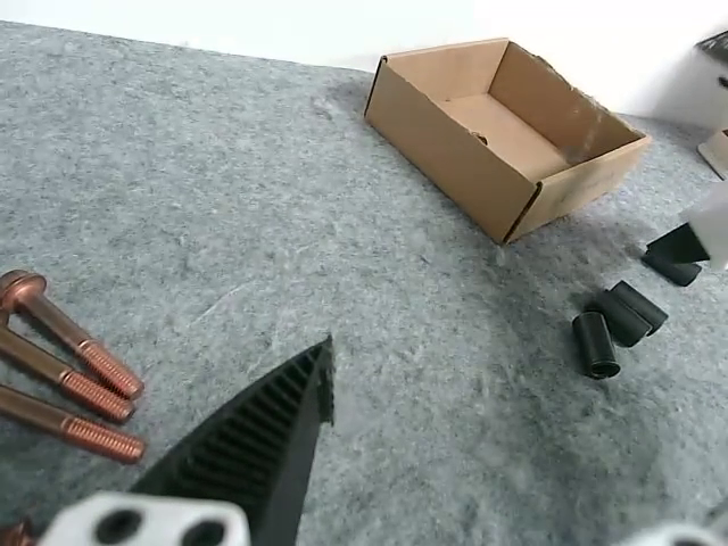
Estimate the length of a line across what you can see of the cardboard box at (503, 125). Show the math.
Real size ≈ 17.0 cm
Edges: (421, 49), (586, 203)
Apparent size = √((586 - 421)² + (203 - 49)²) = 226 px
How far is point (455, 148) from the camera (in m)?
0.344
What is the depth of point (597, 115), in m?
0.419
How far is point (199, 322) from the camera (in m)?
0.243
